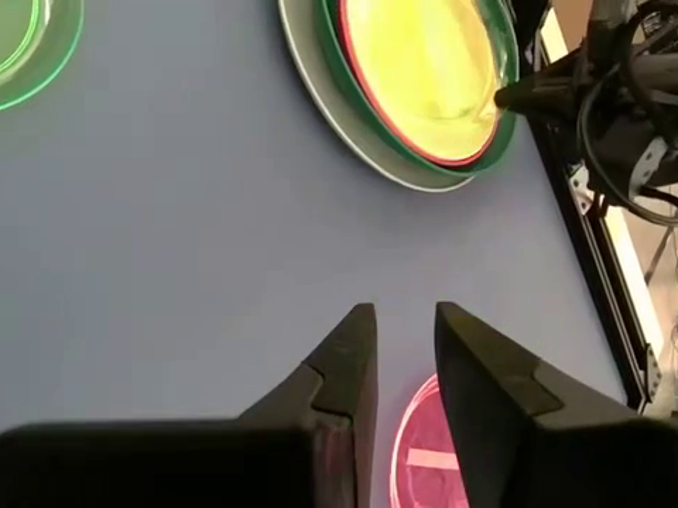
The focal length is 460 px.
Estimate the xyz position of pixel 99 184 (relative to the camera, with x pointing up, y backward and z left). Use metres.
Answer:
(0.036, -0.239, 0.122)

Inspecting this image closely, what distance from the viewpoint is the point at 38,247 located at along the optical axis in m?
0.219

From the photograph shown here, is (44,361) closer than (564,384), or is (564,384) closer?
(564,384)

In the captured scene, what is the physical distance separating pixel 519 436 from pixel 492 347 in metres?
0.019

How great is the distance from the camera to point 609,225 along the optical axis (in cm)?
61.9

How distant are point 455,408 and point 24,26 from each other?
263 mm

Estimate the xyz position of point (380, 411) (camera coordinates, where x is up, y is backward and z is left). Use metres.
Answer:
(-0.114, -0.335, -0.030)

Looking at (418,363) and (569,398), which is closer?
(569,398)

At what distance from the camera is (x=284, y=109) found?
0.319m

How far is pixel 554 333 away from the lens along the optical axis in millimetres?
509

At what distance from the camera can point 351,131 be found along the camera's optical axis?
0.336 metres

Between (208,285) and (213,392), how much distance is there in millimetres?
60

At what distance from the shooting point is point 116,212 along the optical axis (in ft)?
0.797

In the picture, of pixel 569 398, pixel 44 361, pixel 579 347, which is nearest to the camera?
pixel 569 398

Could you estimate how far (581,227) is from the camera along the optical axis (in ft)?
1.831

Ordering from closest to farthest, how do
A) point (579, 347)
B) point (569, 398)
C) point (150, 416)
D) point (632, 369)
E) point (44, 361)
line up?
point (569, 398) < point (44, 361) < point (150, 416) < point (579, 347) < point (632, 369)

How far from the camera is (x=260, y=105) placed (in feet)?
1.009

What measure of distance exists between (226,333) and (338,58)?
19.4 cm

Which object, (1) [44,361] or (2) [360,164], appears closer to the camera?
(1) [44,361]

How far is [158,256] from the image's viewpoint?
0.253m

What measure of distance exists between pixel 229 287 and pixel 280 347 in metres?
0.051

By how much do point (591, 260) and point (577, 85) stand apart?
0.306m

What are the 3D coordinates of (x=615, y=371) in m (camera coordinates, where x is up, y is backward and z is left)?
(-0.155, -0.592, -0.362)
